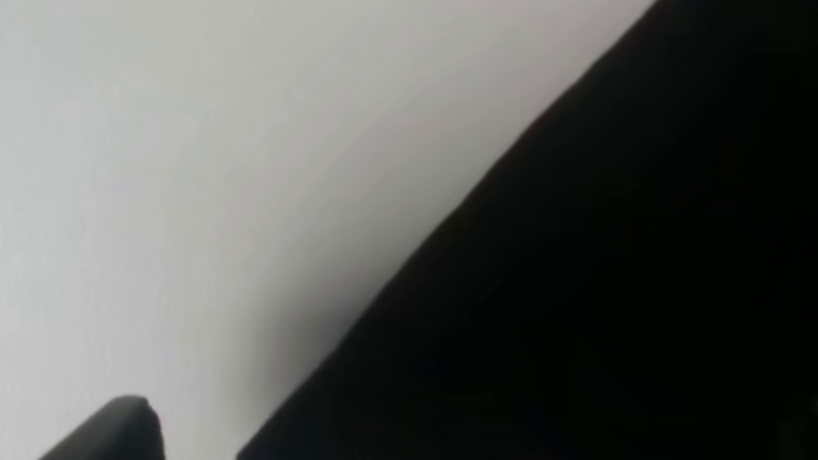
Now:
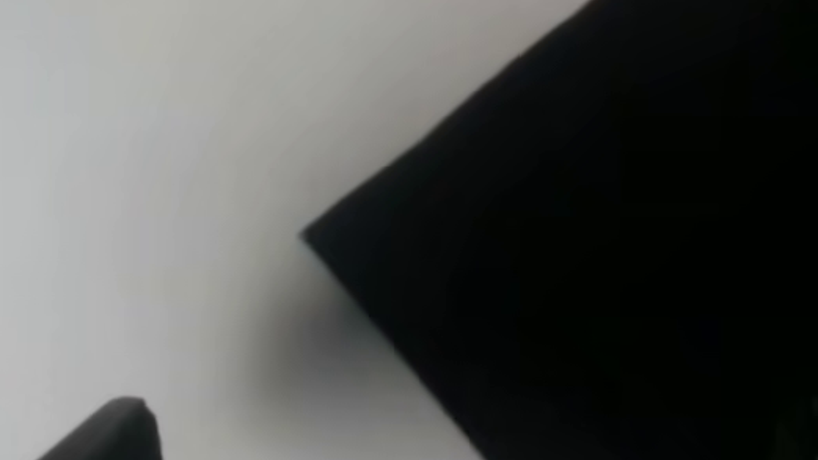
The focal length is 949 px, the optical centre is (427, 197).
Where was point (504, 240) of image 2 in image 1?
[417, 330]
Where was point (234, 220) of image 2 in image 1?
[150, 315]
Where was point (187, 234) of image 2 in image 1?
[104, 329]
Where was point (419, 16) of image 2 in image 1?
[327, 114]
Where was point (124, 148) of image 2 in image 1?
[41, 246]
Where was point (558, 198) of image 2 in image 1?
[467, 288]
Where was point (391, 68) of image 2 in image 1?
[301, 164]
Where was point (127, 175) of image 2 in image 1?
[45, 272]
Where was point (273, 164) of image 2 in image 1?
[188, 259]
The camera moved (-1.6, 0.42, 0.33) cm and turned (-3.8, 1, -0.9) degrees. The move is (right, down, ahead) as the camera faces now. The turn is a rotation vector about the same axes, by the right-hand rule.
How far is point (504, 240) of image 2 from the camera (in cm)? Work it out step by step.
Same point in image 1: (417, 330)
Lens distortion: small
Without the rotation = (417, 330) rotated by (3.8, -1, 0.9) degrees = (399, 266)
Disparity in x = 399 - 504 = -105 px
Pixels from centre = 399 - 427 = -28 px
Depth = (focal length * move right - pixels from centre * move ahead) / disparity = (949 * (-1.6) - (-28) * 0.33) / (-105) = (-1518.4 - (-9.24)) / (-105) = -1509.16 / (-105) = 14.4 cm
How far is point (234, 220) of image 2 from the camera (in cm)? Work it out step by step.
Same point in image 1: (150, 315)
Lens distortion: small
Without the rotation = (150, 315) rotated by (3.8, -1, 0.9) degrees = (132, 247)
Disparity in x = 132 - 234 = -102 px
Pixels from centre = 132 - 427 = -295 px
Depth = (focal length * move right - pixels from centre * move ahead) / disparity = (949 * (-1.6) - (-295) * 0.33) / (-102) = (-1518.4 - (-97.35)) / (-102) = -1421.05 / (-102) = 13.9 cm
